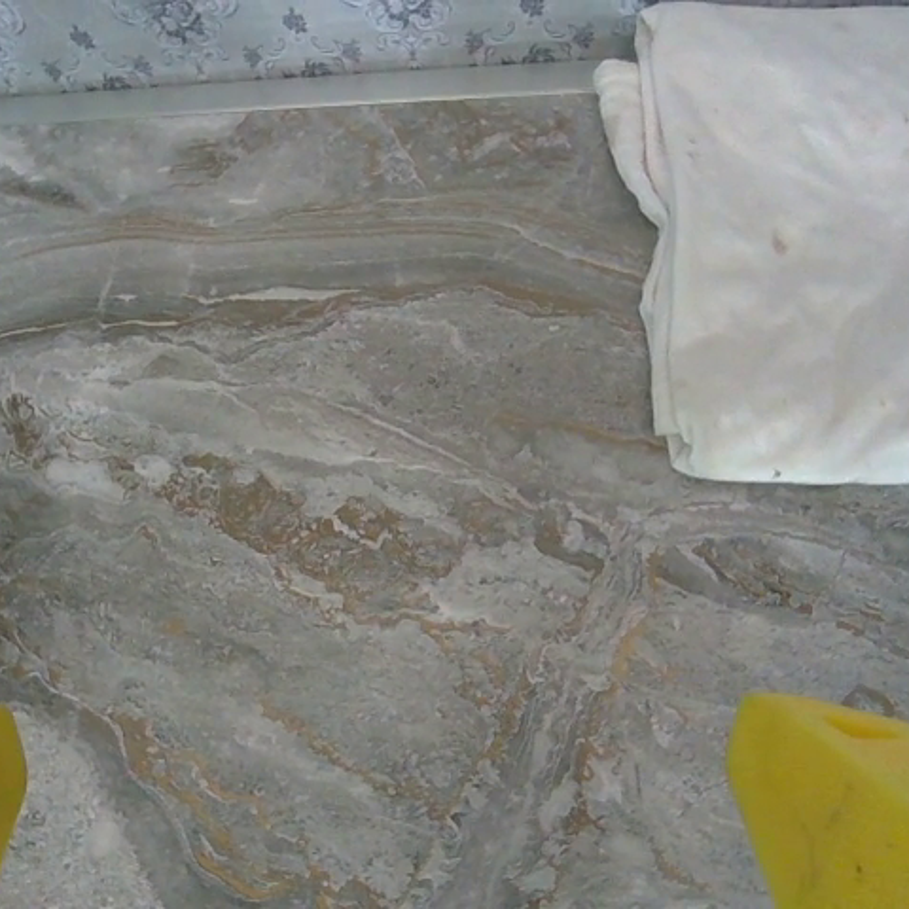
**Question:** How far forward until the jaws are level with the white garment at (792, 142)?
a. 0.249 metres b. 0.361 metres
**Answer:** a

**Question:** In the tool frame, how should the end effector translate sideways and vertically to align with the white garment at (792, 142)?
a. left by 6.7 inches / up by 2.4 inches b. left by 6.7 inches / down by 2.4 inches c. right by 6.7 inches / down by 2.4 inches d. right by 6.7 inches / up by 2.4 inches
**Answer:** d

